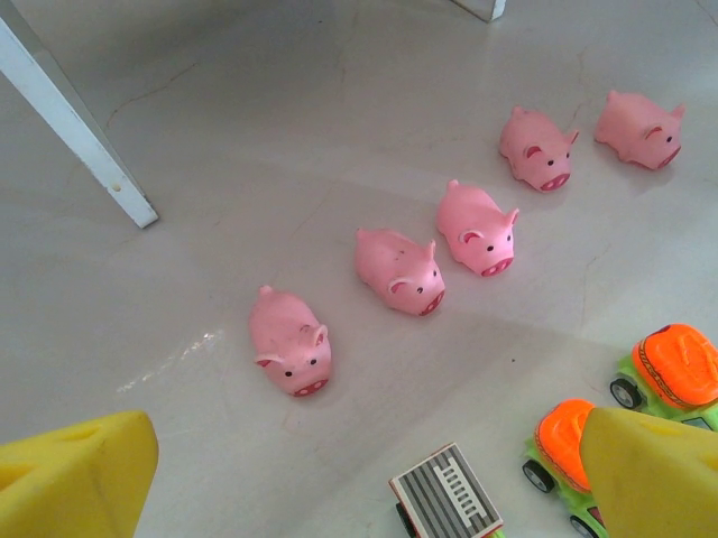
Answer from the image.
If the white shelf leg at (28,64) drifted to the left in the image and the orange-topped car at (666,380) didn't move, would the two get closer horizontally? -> no
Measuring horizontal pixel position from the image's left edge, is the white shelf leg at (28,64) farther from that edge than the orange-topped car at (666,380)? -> no
